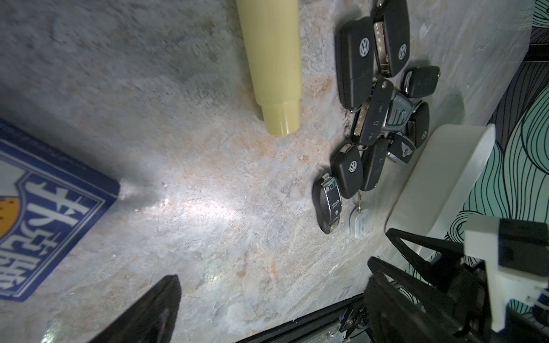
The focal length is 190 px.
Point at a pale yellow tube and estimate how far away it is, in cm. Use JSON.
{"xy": [269, 18], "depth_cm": 9.3}
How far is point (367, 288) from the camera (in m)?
0.095
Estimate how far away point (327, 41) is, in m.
0.151
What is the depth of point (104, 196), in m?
0.088
